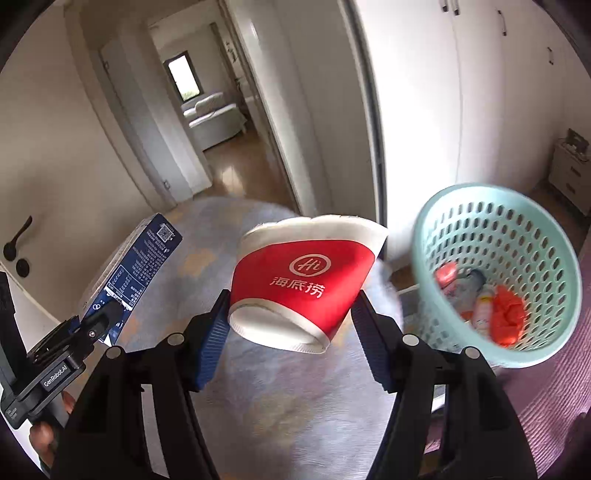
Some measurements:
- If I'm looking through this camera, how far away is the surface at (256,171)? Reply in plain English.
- Roughly 222.1cm from the viewpoint.
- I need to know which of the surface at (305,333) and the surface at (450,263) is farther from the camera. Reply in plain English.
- The surface at (450,263) is the farther one.
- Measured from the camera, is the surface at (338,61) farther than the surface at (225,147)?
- No
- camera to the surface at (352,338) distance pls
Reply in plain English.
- 16.6cm from the camera.
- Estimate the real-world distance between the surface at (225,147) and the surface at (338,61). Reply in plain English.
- Around 312.6cm.
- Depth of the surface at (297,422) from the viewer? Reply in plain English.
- Its depth is about 13.0cm.
